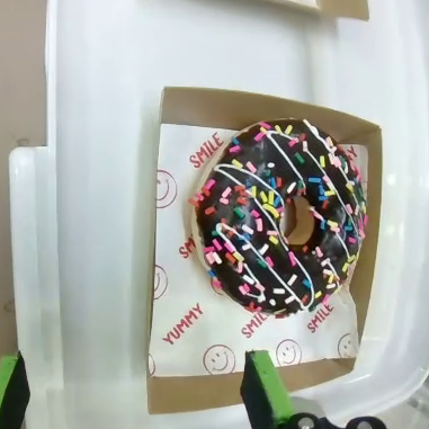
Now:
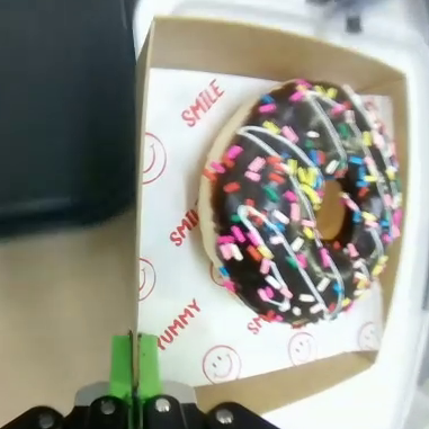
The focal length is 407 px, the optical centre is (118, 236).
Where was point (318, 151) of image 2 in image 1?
moved
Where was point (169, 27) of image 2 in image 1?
moved
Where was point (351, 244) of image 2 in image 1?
moved
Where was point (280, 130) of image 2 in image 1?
moved
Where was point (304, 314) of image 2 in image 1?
moved
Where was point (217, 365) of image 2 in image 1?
moved
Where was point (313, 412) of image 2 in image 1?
hidden
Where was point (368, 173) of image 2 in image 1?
moved
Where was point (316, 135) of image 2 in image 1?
moved
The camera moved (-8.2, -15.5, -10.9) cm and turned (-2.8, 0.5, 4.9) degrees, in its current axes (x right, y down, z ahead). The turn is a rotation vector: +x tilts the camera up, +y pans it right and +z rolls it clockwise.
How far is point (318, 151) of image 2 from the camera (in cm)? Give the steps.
In image 1: it moved, so can't triangulate
Depth ~ 12.1 cm
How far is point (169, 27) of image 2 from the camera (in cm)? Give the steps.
In image 1: it moved, so can't triangulate
Depth ~ 11.3 cm
